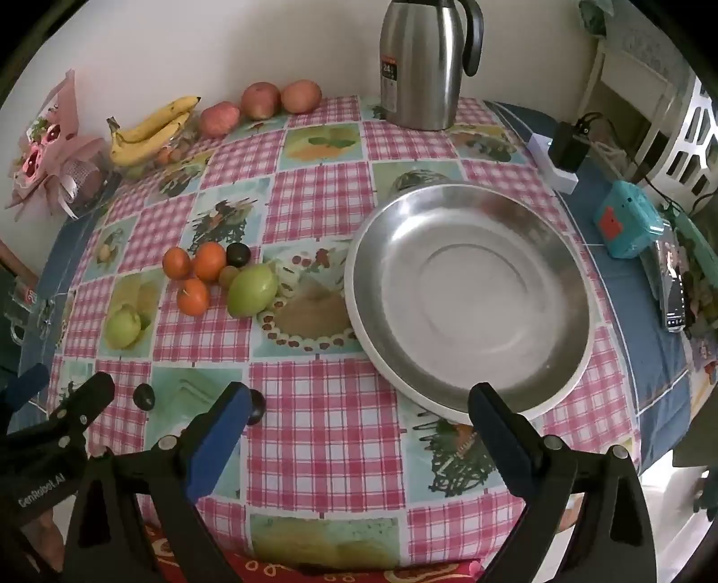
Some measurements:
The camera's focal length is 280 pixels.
Q1. depth check: the spot at pixel (315, 251) vs the spot at pixel (465, 108), which is farther
A1. The spot at pixel (465, 108)

Q2. Give me the range from the camera to the spot at pixel (171, 148). Give it in inches.
A2. 13.8 inches

Q3. Which one is less deep in the scene, the spot at pixel (540, 369) or the spot at pixel (548, 200)?
A3. The spot at pixel (540, 369)

Q4. Based on this photo, what's the distance between the spot at pixel (465, 108) and the spot at pixel (548, 200) in inches?
A4. 10.4 inches

Q5. Determine the distance from the spot at pixel (171, 148) to the spot at pixel (315, 251). Give it in inches.
A5. 15.2 inches

Q6. Could you estimate how far the spot at pixel (517, 264) is from the camera in inches?
A6. 9.7 inches

Q7. Estimate the camera's range to the spot at pixel (563, 206). Give it in inches.
A7. 11.1 inches

